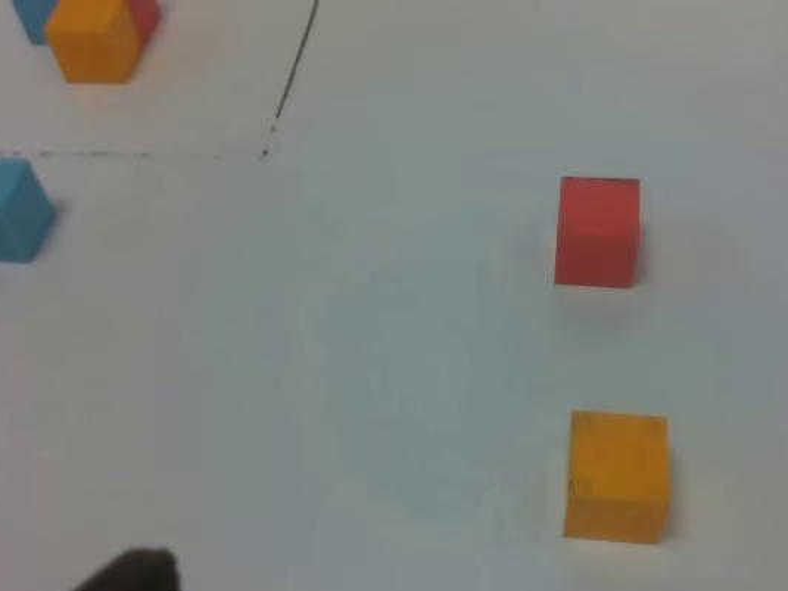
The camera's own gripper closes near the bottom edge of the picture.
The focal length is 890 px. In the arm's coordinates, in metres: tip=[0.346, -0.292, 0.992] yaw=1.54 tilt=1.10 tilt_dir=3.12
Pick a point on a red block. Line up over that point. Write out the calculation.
Red block: pixel (600, 210)
Where the gripper would land: below the image
Gap right in the image ≈ 0.072 m
Gap up in the image ≈ 0.286 m
Image right, in the arm's axes = (cos(yaw), sin(yaw)) = (cos(1.54), sin(1.54)) = (0.031, 1.000)
Image up, in the arm's axes = (-sin(yaw), cos(yaw)) = (-1.000, 0.031)
Move = gap right × image right + gap up × image up = 0.072 × (0.031, 1.000) + 0.286 × (-1.000, 0.031) = (-0.284, 0.081) m
New position = tip + move = (0.346, -0.292) + (-0.284, 0.081) = (0.062, -0.211) m
Distance to move = √((-0.284)² + 0.081²) = 0.295 m
Lined up already (within 0.02 m)? 0.295 ≥ 0.02, so no
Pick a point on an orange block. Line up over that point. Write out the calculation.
Orange block: pixel (619, 456)
Where the gripper would land: below the image
Gap right in the image ≈ 0.066 m
Gap up in the image ≈ 0.147 m
Image right, in the arm's axes = (cos(yaw), sin(yaw)) = (cos(1.54), sin(1.54)) = (0.031, 1.000)
Image up, in the arm's axes = (-sin(yaw), cos(yaw)) = (-1.000, 0.031)
Move = gap right × image right + gap up × image up = 0.066 × (0.031, 1.000) + 0.147 × (-1.000, 0.031) = (-0.145, 0.071) m
New position = tip + move = (0.346, -0.292) + (-0.145, 0.071) = (0.201, -0.221) m
Distance to move = √((-0.145)² + 0.071²) = 0.161 m
Lined up already (within 0.02 m)? 0.161 ≥ 0.02, so no
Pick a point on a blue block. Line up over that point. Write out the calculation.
Blue block: pixel (21, 207)
Where the gripper would land: below the image
Gap right in the image ≈ -0.227 m
Gap up in the image ≈ 0.317 m
Image right, in the arm's axes = (cos(yaw), sin(yaw)) = (cos(1.54), sin(1.54)) = (0.031, 1.000)
Image up, in the arm's axes = (-sin(yaw), cos(yaw)) = (-1.000, 0.031)
Move = gap right × image right + gap up × image up = -0.227 × (0.031, 1.000) + 0.317 × (-1.000, 0.031) = (-0.324, -0.217) m
New position = tip + move = (0.346, -0.292) + (-0.324, -0.217) = (0.022, -0.509) m
Distance to move = √((-0.324)² + (-0.217)²) = 0.390 m
Lined up already (within 0.02 m)? 0.390 ≥ 0.02, so no
